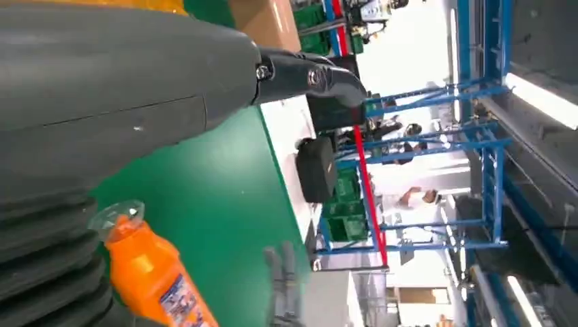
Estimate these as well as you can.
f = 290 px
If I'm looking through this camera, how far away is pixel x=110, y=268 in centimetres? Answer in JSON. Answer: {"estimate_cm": 35.4}
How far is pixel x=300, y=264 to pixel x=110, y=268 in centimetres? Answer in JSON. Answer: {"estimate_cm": 72.5}
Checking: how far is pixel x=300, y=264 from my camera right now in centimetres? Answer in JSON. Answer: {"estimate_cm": 100.1}
